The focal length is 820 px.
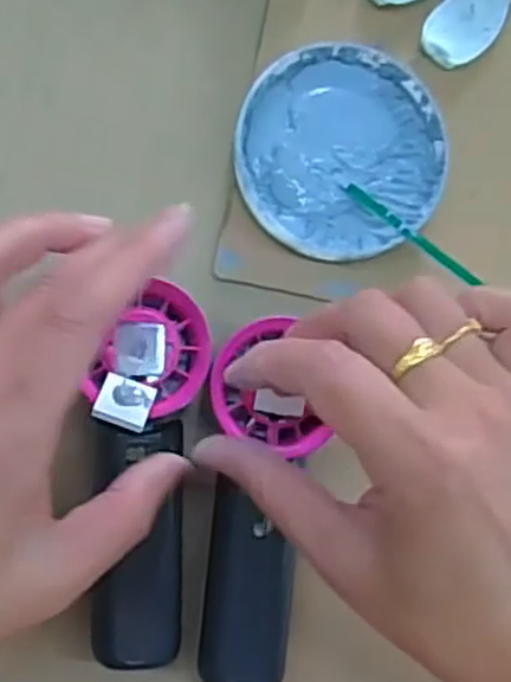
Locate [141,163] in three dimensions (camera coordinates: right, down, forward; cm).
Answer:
(-5.4, -8.3, 39.3)

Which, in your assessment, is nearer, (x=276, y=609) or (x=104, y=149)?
(x=276, y=609)

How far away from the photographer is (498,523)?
0.788 feet

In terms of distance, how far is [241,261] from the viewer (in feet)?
1.284

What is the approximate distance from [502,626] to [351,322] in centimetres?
10.4

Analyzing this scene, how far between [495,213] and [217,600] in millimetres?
253

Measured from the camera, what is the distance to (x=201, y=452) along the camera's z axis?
0.293 meters

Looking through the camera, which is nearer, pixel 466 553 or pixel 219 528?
pixel 466 553

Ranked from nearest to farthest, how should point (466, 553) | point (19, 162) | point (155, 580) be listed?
point (466, 553)
point (155, 580)
point (19, 162)

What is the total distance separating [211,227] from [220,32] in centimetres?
9.9

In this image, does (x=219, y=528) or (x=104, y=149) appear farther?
(x=104, y=149)

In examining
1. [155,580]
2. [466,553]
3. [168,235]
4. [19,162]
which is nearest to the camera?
[466,553]

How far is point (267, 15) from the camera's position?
16.39 inches

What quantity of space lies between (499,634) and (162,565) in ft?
0.478

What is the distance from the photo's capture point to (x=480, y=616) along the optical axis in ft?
0.795

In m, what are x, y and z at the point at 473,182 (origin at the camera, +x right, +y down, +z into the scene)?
(0.118, -0.085, 0.453)

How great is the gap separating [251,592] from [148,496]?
82mm

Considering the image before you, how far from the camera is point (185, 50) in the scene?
0.405 meters

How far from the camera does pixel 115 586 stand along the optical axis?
33.4 cm

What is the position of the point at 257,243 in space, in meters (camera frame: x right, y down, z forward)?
(0.001, -0.046, 0.394)

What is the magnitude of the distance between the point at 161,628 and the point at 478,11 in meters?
0.336

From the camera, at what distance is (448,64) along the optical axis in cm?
42.1

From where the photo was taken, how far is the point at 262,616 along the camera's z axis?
1.112 feet
